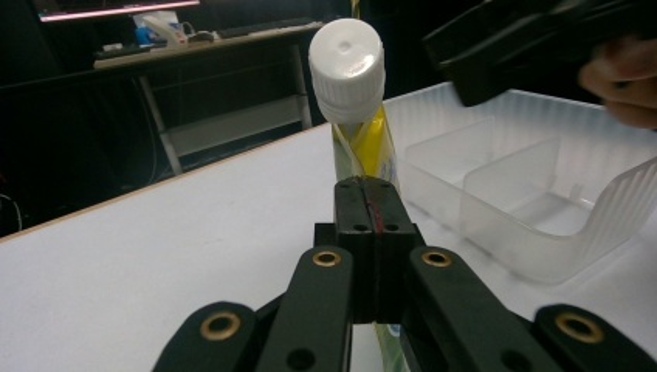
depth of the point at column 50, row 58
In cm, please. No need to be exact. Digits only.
122
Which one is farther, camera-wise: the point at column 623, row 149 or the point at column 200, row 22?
point at column 200, row 22
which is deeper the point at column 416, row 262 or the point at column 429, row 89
point at column 429, row 89
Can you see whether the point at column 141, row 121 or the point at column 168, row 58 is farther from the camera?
point at column 141, row 121
